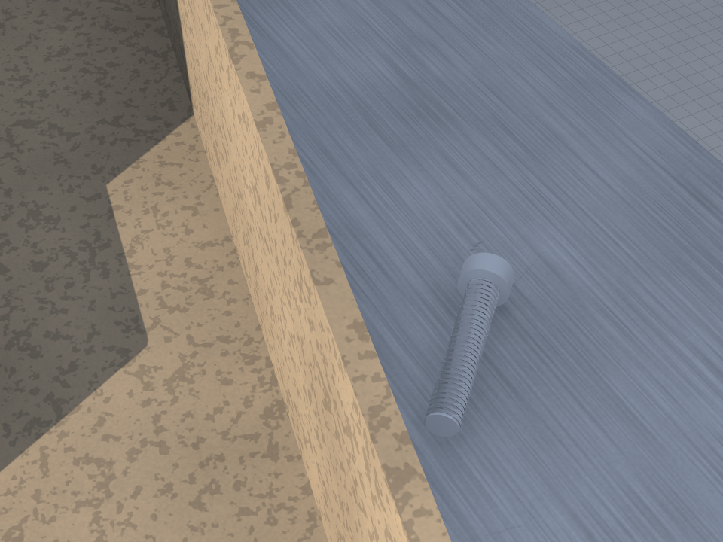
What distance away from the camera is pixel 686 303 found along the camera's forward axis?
0.942 ft

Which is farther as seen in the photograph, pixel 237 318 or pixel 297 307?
pixel 237 318

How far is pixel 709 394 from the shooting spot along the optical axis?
0.880 feet

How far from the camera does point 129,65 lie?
35.0 cm

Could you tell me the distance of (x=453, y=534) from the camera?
244 millimetres

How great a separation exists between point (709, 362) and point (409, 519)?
0.450 ft

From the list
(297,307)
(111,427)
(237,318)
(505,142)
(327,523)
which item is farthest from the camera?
(505,142)

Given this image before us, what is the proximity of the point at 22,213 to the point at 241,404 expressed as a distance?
0.085m

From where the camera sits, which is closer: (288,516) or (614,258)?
(288,516)

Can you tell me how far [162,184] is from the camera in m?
0.314

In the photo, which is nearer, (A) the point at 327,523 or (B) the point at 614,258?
(A) the point at 327,523

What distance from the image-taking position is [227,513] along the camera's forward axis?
24.4 centimetres

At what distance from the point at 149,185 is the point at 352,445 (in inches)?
5.79

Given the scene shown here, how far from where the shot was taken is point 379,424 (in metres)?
0.169

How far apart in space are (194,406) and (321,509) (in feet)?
0.133

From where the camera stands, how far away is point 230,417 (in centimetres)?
26.1

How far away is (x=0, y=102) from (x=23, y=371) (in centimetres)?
10.1

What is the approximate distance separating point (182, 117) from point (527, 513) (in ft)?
0.493

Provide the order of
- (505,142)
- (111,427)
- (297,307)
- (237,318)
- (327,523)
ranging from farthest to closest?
(505,142) > (237,318) > (111,427) > (327,523) > (297,307)

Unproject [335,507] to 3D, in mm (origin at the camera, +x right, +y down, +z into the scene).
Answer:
(-5, 42, 218)

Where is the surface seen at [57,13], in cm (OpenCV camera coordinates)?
(-9.2, -7.8, 36.9)

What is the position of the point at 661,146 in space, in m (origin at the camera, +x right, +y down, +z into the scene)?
(0.081, -0.033, 0.328)

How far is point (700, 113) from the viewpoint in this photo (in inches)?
61.06
